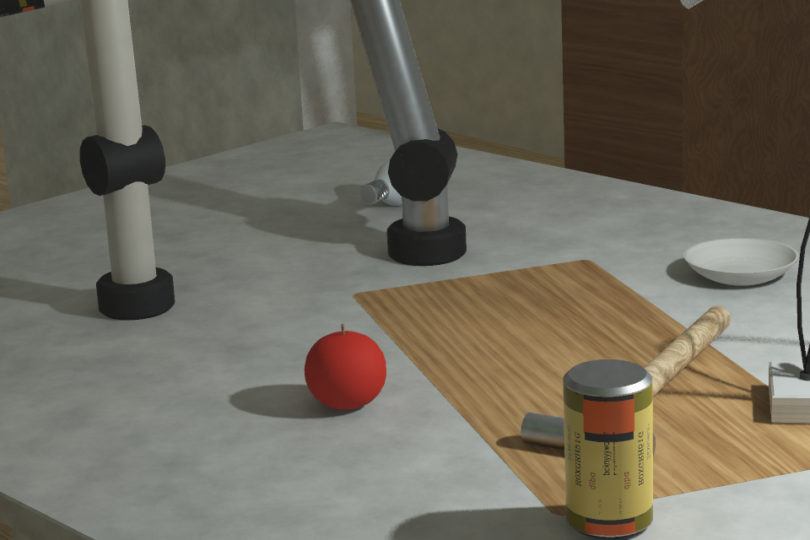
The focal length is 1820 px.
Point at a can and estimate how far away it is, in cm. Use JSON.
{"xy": [608, 448], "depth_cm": 133.5}
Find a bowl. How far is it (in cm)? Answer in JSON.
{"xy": [741, 260], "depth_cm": 195.4}
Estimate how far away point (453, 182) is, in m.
2.33
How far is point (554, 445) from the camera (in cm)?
151.2
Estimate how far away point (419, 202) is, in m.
2.00
